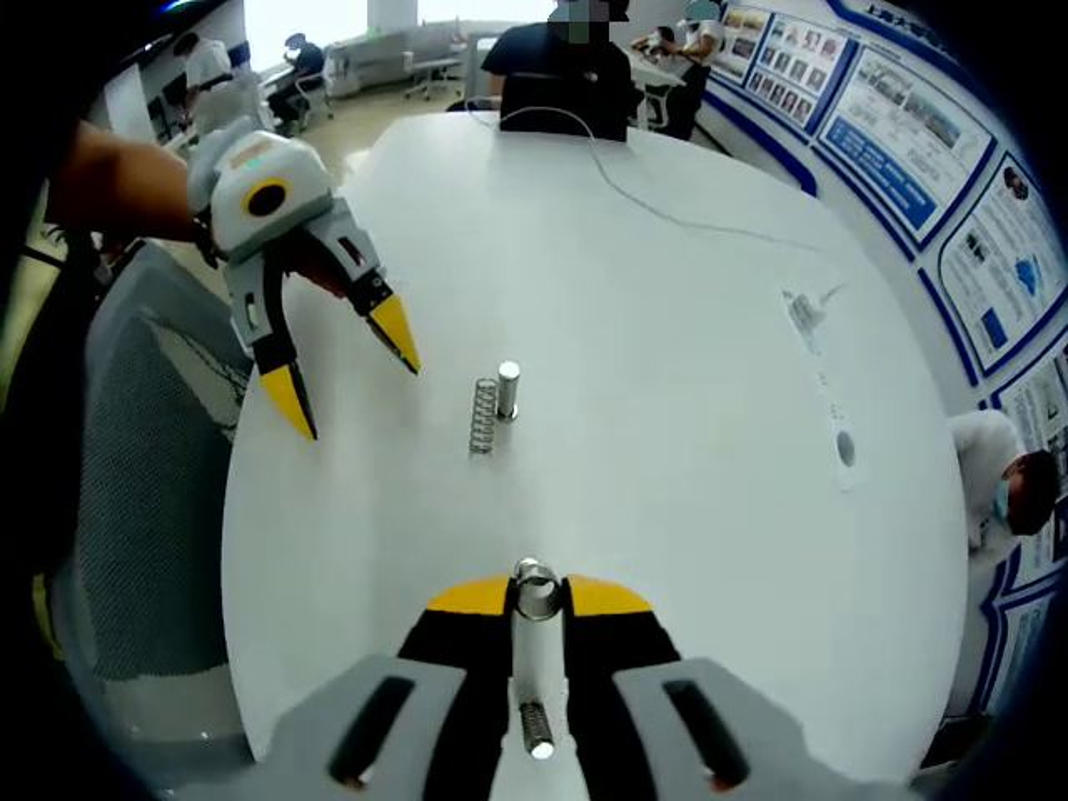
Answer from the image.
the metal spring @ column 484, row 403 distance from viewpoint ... 24.9 centimetres.
